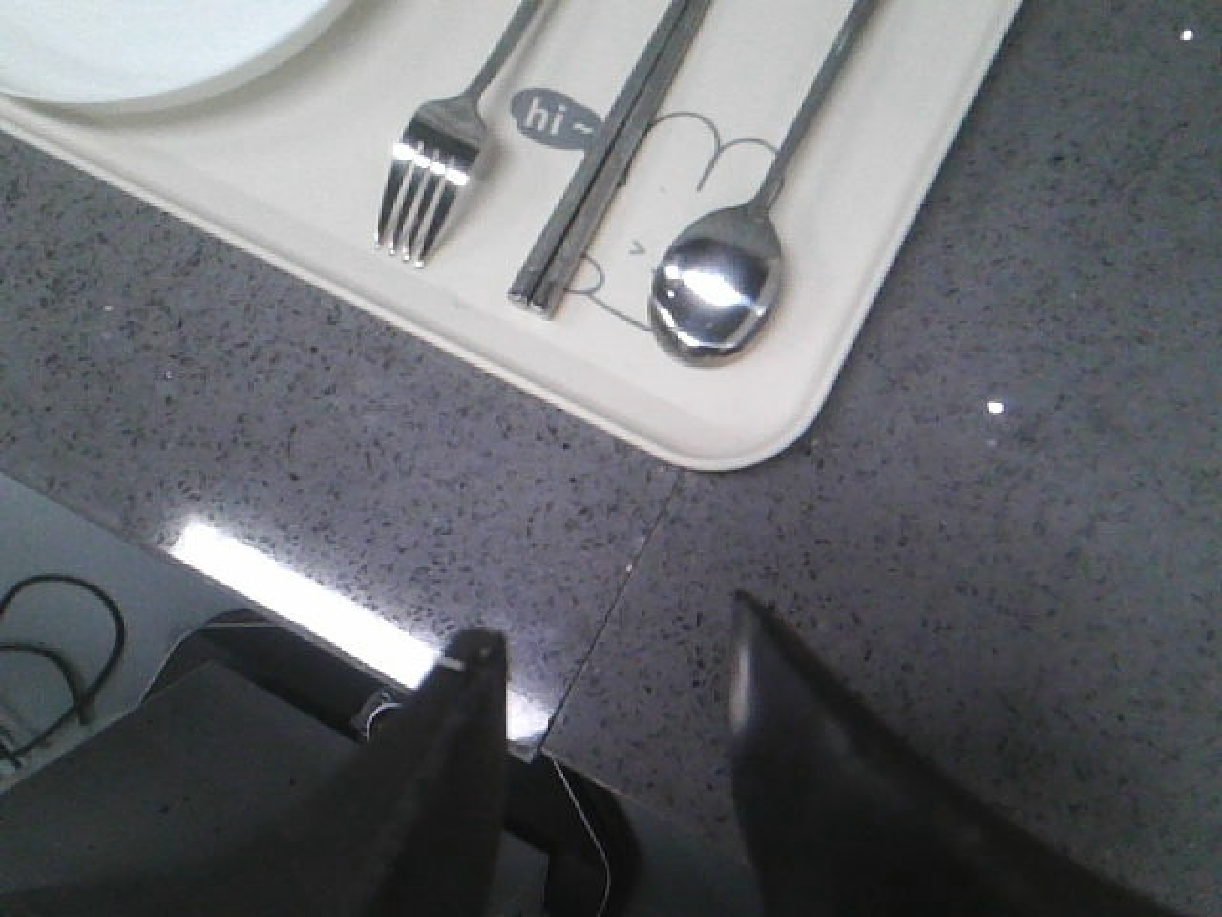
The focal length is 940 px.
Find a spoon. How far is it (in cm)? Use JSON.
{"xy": [715, 295], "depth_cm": 27.7}
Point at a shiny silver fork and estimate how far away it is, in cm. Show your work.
Location: (434, 153)
Edge pixels: (419, 109), (483, 135)
Apparent size = √((483 − 419)² + (135 − 109)²) = 69 px
True size ≈ 2.1 cm
Distance = focal length × true size ÷ apparent size = 940 × 2.1 ÷ 69 = 28.6 cm
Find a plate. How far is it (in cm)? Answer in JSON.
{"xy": [69, 52], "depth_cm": 30.6}
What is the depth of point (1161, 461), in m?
0.273
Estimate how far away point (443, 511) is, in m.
0.278
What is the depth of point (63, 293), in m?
0.296
